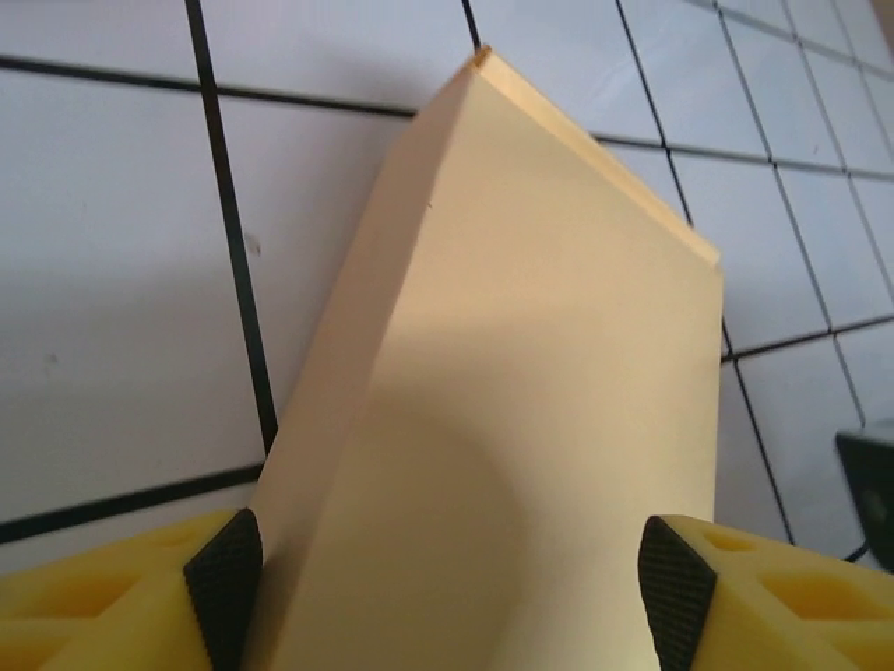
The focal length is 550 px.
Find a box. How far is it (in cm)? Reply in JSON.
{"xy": [531, 392], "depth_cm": 12.1}
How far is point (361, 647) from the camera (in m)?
0.09
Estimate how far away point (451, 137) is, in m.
0.12
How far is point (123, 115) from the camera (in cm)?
13.2
